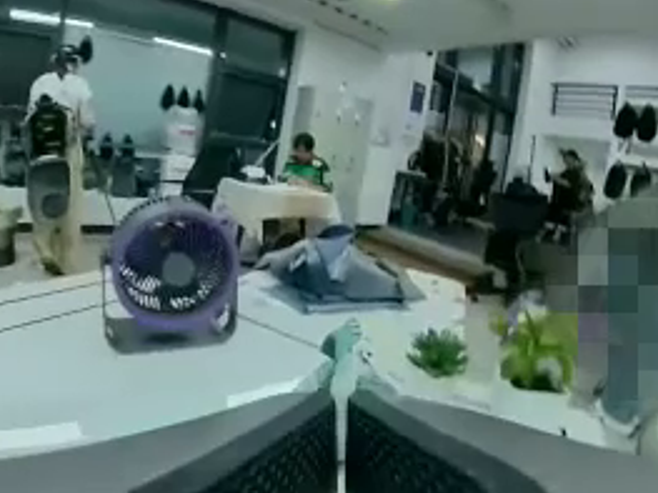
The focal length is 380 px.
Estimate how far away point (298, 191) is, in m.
2.865
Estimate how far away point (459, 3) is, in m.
3.516
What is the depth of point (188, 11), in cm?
377.6
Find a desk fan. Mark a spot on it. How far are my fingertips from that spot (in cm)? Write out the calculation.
Where the fingertips would meet: pixel (322, 384), depth ≈ 10.7 cm
Desk fan: pixel (171, 256), depth ≈ 40.5 cm
Ahead = object depth - fingertip depth = 40.5 - 10.7 = 29.8 cm
Right of the fingertips ≈ -19.1 cm
Down from the fingertips ≈ 0.4 cm
Distance = sqrt(ahead^2 + right^2 + down^2) = sqrt(29.8^2 + (-19.1)^2 + 0.4^2) = 35.4 cm
